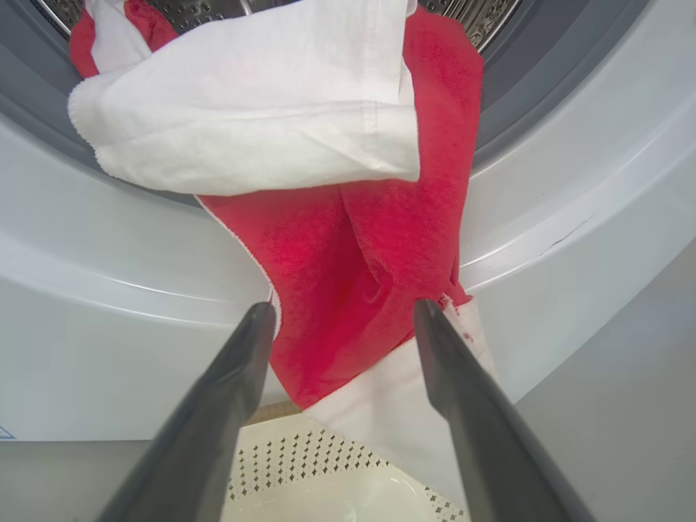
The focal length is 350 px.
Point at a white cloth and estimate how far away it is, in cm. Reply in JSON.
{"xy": [300, 111], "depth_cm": 11.6}
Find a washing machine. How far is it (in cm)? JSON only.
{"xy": [71, 287], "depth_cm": 20.3}
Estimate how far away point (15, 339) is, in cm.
22.3
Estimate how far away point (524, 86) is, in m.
0.166
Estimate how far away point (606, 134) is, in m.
0.189
